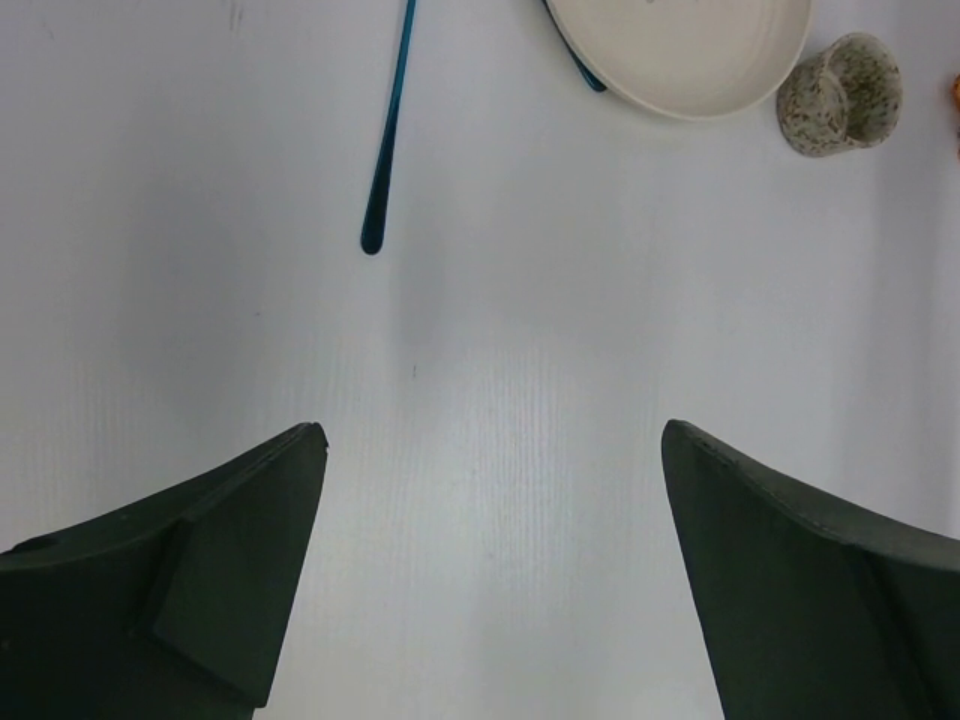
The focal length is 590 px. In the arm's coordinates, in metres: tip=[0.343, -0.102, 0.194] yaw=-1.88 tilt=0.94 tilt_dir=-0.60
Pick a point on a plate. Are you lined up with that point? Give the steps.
Plate: at (684, 59)
Spot straight below the gripper: (377, 400)
Error right in the picture ≈ 0.192 m
Error up in the picture ≈ 0.213 m
Picture right, in the arm's axes = (cos(yaw), sin(yaw)) = (cos(-1.88), sin(-1.88)) = (-0.304, -0.953)
Picture up, in the arm's axes = (-sin(yaw), cos(yaw)) = (0.953, -0.304)
Move = error right × picture right + error up × picture up = 0.192 × (-0.304, -0.953) + 0.213 × (0.953, -0.304) = (0.145, -0.248) m
Goal = tip + move = (0.343, -0.102) + (0.145, -0.248) = (0.488, -0.350) m
Length of the move = √(0.145² + (-0.248)²) = 0.287 m
Lined up (within 0.02 m)? 0.287 ≥ 0.02, so no
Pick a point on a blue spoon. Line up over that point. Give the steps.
Blue spoon: at (375, 221)
Spot straight below the gripper: (377, 400)
Error right in the picture ≈ -0.001 m
Error up in the picture ≈ 0.095 m
Picture right, in the arm's axes = (cos(yaw), sin(yaw)) = (cos(-1.88), sin(-1.88)) = (-0.304, -0.953)
Picture up, in the arm's axes = (-sin(yaw), cos(yaw)) = (0.953, -0.304)
Move = error right × picture right + error up × picture up = -0.001 × (-0.304, -0.953) + 0.095 × (0.953, -0.304) = (0.091, -0.028) m
Goal = tip + move = (0.343, -0.102) + (0.091, -0.028) = (0.434, -0.130) m
Length of the move = √(0.091² + (-0.028)²) = 0.095 m
Lined up before the move (within 0.02 m)? 0.095 ≥ 0.02, so no
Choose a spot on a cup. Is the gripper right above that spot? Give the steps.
Cup: at (842, 98)
Spot straight below the gripper: (377, 400)
Error right in the picture ≈ 0.324 m
Error up in the picture ≈ 0.206 m
Picture right, in the arm's axes = (cos(yaw), sin(yaw)) = (cos(-1.88), sin(-1.88)) = (-0.304, -0.953)
Picture up, in the arm's axes = (-sin(yaw), cos(yaw)) = (0.953, -0.304)
Move = error right × picture right + error up × picture up = 0.324 × (-0.304, -0.953) + 0.206 × (0.953, -0.304) = (0.098, -0.371) m
Goal = tip + move = (0.343, -0.102) + (0.098, -0.371) = (0.441, -0.473) m
Length of the move = √(0.098² + (-0.371)²) = 0.384 m
Lined up (within 0.02 m)? 0.384 ≥ 0.02, so no
